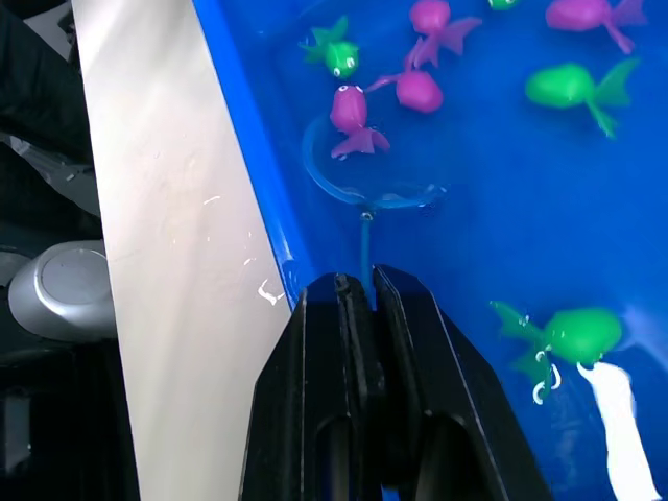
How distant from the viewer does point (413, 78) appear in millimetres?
181

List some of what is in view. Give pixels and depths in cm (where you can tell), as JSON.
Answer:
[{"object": "net", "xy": [359, 173]}, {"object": "pink fish", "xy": [353, 114], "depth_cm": 18.1}]

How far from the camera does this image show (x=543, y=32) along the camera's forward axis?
17.7cm

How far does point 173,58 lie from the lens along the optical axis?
0.306 metres

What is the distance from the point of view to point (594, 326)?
12.9 centimetres

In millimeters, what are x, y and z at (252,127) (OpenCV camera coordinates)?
(-29, -43, 147)

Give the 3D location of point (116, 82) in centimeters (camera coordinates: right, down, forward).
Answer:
(-17.3, -13.1, 32.2)

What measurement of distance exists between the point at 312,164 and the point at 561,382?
12.7 cm

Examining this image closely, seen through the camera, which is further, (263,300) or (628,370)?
(263,300)

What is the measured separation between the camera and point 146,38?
1.070 ft

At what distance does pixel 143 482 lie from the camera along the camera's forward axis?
21.1 centimetres

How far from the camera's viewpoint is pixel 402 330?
6.6 centimetres

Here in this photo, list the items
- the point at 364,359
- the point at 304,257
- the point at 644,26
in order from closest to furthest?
the point at 364,359, the point at 304,257, the point at 644,26

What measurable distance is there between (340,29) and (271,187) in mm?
123

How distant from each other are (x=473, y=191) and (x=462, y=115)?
38 millimetres

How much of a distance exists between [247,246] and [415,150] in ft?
0.356

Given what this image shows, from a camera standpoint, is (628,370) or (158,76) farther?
(158,76)

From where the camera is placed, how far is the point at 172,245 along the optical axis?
0.256 meters
